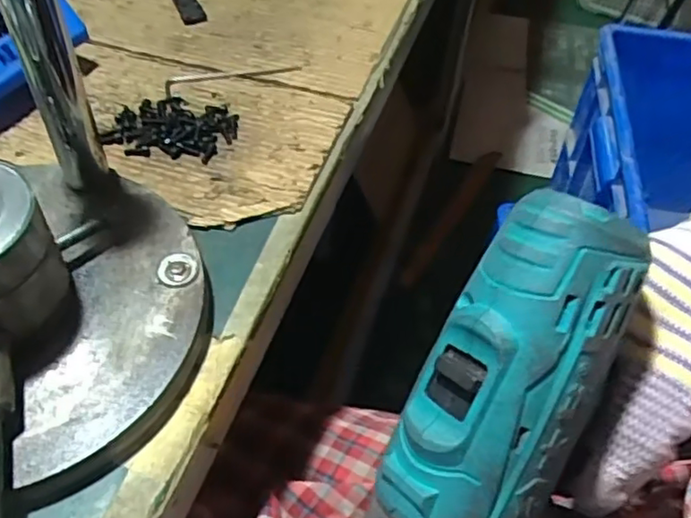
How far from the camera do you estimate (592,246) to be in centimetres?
19.0

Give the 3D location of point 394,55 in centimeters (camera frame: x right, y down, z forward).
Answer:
(3.9, -16.3, 50.9)

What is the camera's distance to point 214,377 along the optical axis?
0.305 m

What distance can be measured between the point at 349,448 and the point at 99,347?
20.5cm

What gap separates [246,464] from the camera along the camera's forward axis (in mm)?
426

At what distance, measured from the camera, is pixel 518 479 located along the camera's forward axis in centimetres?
19.4

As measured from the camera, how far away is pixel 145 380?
28.7 centimetres

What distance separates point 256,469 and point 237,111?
24.4 centimetres

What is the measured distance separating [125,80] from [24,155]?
100 millimetres

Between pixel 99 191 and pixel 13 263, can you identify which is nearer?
pixel 13 263

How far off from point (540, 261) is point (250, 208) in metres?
0.220

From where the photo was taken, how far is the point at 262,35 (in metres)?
0.508

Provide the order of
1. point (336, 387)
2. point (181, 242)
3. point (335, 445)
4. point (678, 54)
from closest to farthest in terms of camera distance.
point (181, 242) → point (335, 445) → point (678, 54) → point (336, 387)

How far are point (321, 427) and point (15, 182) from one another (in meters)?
0.271

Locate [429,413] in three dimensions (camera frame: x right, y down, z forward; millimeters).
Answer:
(26, 49, 203)

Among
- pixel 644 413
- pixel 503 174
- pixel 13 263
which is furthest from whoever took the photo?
pixel 503 174

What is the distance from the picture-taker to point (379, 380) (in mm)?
1177

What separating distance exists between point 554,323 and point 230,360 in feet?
0.563

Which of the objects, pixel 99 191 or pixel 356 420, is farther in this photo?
pixel 356 420

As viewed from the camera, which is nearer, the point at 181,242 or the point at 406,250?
the point at 181,242

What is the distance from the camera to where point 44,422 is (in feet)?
0.886

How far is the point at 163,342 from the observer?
11.83 inches

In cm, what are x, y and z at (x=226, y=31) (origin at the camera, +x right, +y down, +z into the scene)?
(-9.7, -18.6, 51.7)
